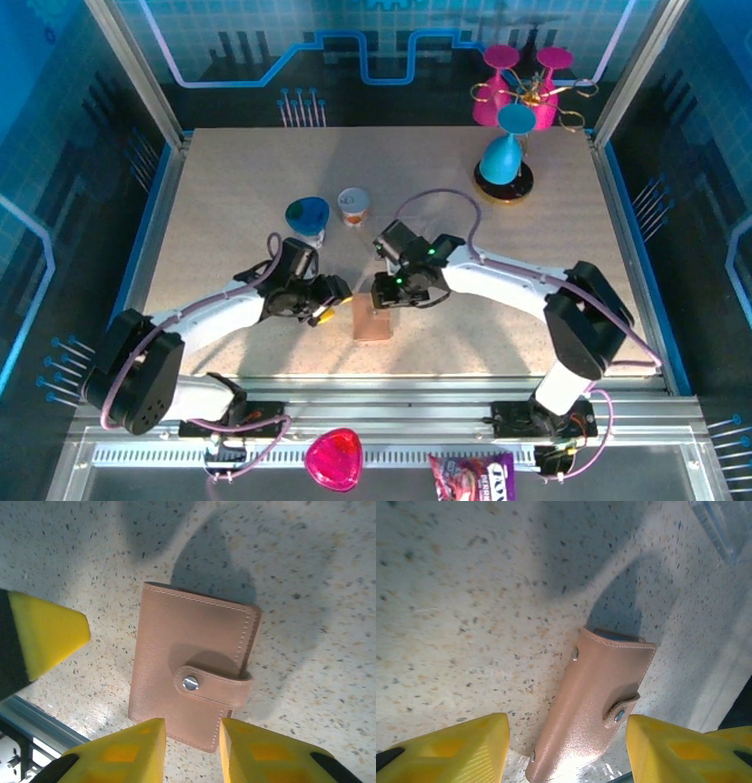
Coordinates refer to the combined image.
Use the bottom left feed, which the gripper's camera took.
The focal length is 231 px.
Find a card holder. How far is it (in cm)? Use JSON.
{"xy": [194, 654], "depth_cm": 14.0}
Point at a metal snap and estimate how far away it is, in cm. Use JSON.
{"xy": [190, 684], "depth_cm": 14.1}
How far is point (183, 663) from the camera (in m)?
0.144
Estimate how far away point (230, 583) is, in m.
0.143
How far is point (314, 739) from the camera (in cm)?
14.6
